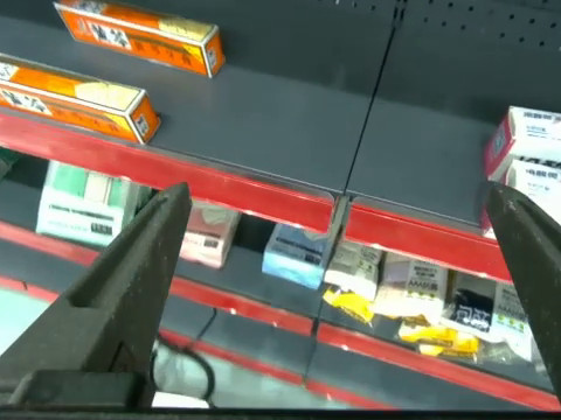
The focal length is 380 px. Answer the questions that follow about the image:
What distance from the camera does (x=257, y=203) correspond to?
15.02 inches

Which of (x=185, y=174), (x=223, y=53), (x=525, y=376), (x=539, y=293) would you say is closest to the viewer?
(x=539, y=293)

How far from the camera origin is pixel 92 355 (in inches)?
2.85

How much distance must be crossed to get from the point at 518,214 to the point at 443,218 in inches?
9.32

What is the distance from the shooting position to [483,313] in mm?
611

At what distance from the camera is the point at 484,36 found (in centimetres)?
47.5

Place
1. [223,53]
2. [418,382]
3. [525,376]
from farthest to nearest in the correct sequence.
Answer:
1. [418,382]
2. [525,376]
3. [223,53]

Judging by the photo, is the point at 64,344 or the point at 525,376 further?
the point at 525,376

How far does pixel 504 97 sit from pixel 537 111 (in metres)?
0.11

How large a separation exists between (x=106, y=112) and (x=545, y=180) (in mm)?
380

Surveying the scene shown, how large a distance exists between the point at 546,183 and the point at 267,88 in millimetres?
294

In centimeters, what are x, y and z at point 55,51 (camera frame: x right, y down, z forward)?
(-27.1, -19.2, 48.1)

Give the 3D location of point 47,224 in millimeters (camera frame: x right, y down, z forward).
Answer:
(-454, 29, 779)

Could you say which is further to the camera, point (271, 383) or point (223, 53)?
point (271, 383)

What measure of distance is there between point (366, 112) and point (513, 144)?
0.503ft

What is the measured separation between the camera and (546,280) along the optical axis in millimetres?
92

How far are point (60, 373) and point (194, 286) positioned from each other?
0.70m

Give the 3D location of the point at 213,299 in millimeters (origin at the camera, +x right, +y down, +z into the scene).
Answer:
(-129, 175, 754)

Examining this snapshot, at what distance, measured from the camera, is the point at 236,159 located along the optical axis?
1.244 ft

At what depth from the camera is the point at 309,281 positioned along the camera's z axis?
722 millimetres

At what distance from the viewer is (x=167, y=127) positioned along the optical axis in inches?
15.97

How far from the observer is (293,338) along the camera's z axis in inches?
41.87
